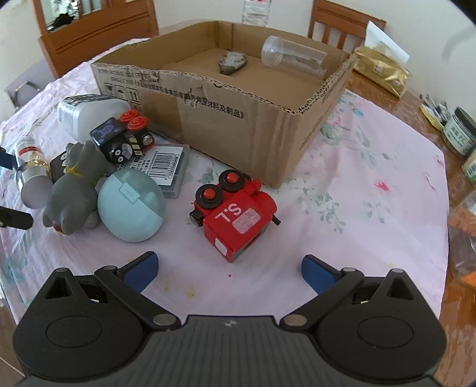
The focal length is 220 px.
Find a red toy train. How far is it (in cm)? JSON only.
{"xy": [233, 212], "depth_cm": 13.8}
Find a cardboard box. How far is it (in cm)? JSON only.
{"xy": [255, 118], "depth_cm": 13.2}
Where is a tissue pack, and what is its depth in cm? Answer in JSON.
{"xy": [375, 66], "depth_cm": 31.0}
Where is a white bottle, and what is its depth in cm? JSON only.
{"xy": [80, 113], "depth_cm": 15.6}
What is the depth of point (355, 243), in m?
0.156
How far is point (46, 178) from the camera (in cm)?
16.0
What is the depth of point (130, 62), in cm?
22.9
